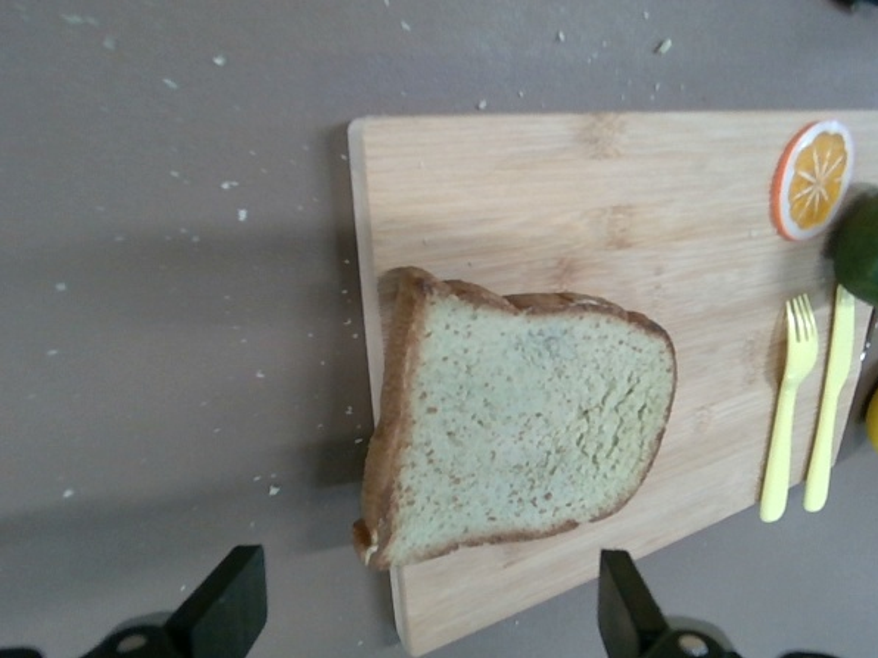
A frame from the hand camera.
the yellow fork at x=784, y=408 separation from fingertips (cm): 26.5
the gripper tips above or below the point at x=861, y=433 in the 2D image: below
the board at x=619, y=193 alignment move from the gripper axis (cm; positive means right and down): (7.1, -11.8)
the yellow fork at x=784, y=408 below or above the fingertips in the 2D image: above
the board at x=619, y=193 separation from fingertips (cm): 16.2
